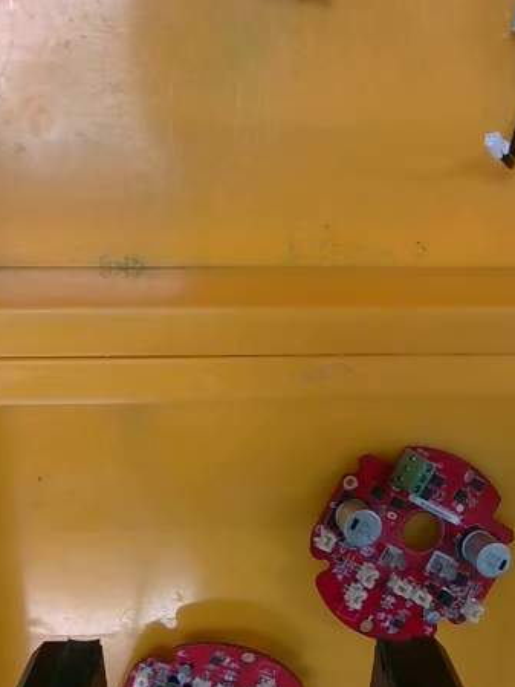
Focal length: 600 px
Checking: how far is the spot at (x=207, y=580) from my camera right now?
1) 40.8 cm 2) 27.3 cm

2

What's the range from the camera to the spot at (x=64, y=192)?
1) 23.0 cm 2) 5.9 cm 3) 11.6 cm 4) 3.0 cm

1

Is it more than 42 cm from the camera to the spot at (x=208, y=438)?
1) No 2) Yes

1

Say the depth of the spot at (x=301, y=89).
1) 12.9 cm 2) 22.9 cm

2

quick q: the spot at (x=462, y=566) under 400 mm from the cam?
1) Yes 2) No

1

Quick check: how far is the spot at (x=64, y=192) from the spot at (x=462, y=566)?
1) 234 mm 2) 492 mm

1

